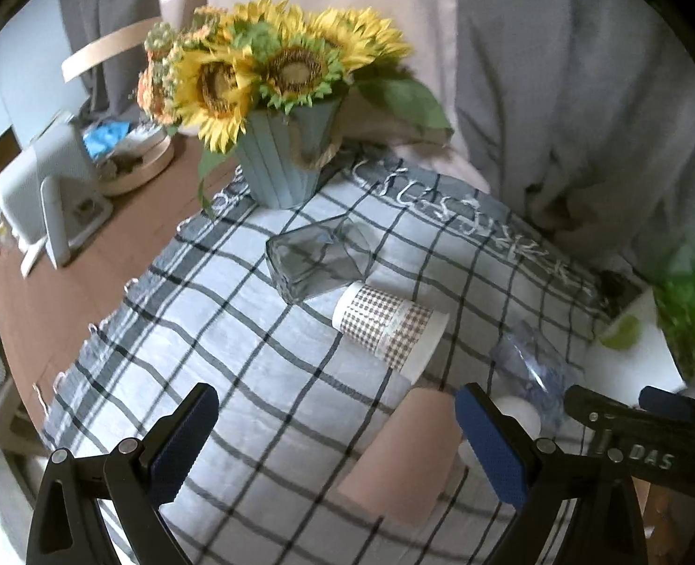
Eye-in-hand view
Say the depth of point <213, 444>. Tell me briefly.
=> 20.6 cm.
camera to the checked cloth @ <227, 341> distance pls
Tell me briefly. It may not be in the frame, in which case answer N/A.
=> I'd estimate 26.3 cm.
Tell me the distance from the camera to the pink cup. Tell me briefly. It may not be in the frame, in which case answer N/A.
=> Close to 17.0 cm.
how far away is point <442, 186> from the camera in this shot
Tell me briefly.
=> I'd estimate 39.5 cm.
